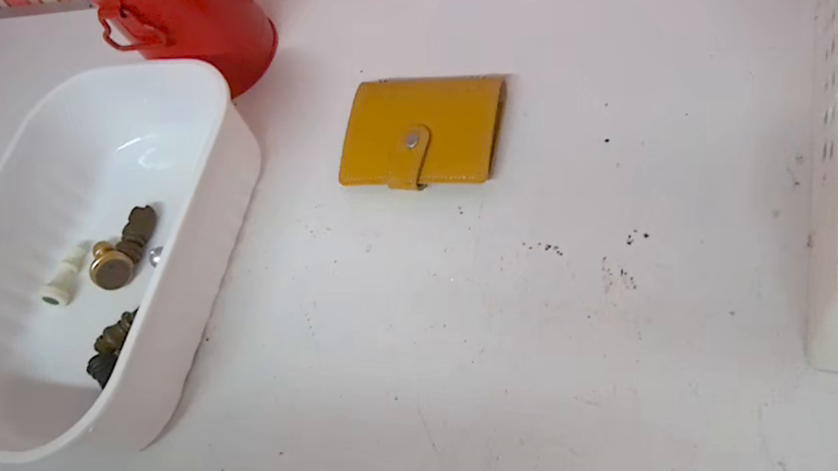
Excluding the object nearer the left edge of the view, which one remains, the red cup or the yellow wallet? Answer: The yellow wallet.
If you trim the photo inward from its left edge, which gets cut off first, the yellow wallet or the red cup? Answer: The red cup.
